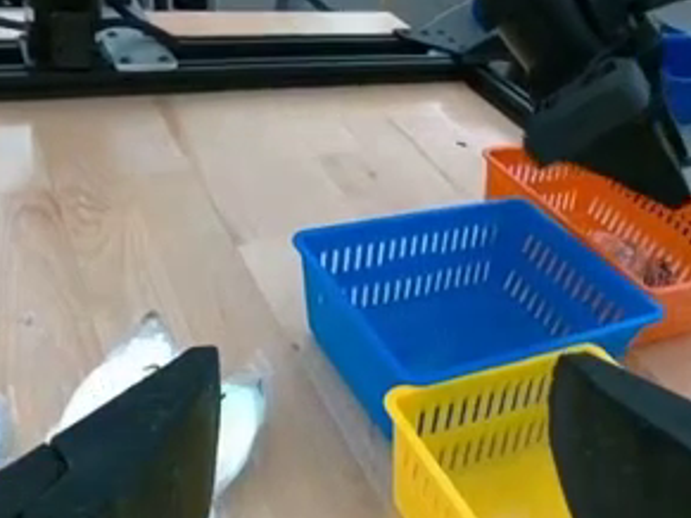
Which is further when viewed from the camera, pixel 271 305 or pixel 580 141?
pixel 271 305

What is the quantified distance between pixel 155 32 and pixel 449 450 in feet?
1.44

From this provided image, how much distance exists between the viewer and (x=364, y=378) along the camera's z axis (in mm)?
361

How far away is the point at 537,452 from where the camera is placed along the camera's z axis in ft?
1.19

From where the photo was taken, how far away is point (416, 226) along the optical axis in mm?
419

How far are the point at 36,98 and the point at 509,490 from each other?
43.6 centimetres

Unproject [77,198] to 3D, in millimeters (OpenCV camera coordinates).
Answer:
(-168, -38, 471)

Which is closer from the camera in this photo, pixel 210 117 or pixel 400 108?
pixel 210 117

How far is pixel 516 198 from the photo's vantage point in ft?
1.47

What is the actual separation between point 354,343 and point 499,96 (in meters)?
0.41

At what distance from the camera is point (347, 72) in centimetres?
67.6

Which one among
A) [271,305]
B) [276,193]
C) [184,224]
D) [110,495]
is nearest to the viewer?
[110,495]

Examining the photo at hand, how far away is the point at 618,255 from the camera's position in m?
0.51

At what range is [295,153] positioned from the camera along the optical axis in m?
0.57

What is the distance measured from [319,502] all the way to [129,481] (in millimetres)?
270

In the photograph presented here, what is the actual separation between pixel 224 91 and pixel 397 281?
11.11 inches

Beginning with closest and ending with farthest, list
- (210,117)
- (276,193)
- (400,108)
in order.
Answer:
(276,193)
(210,117)
(400,108)

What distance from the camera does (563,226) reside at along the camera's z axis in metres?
0.43

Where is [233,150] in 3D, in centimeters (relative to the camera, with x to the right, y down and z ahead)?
(-8.2, -7.9, 55.3)

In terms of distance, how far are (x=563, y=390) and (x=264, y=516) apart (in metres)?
0.24

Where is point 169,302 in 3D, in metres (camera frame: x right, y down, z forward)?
(-0.095, 0.023, 0.408)

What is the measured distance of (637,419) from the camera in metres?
0.08
